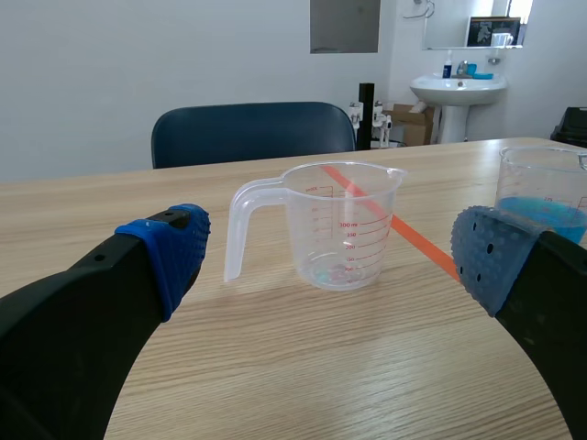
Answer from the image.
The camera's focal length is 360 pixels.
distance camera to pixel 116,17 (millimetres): 1282
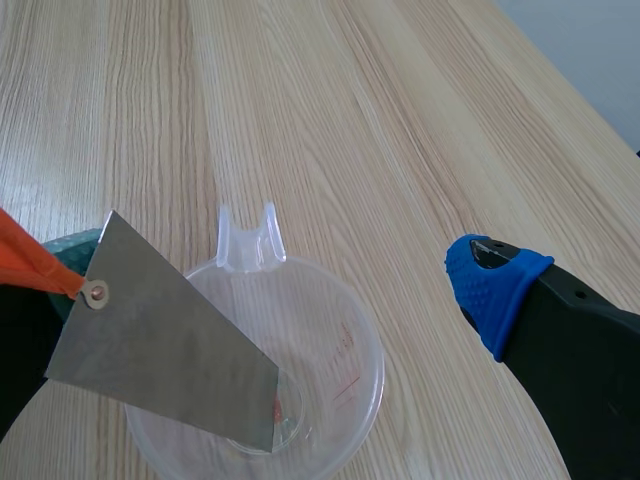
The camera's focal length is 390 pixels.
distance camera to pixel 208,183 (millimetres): 303
